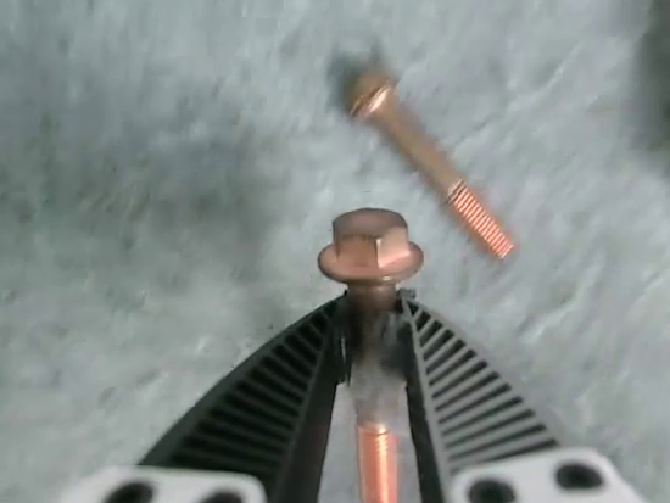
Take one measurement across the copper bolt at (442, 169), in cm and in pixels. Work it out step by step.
Real size ≈ 7.0 cm
Opposite edges: (354, 81), (506, 232)
Size in the image = sqrt((506 - 354)^2 + (232 - 81)^2) = 214 px
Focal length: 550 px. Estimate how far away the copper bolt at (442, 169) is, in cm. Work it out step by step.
Depth = focal length * real size / size in the image = 550 * 7.0 / 214 = 18.0 cm
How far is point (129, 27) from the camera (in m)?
0.185
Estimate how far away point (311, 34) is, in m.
0.187
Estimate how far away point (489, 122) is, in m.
0.189
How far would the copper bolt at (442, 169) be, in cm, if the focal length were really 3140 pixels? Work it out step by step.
Depth = focal length * real size / size in the image = 3140 * 7.0 / 214 = 102.7 cm
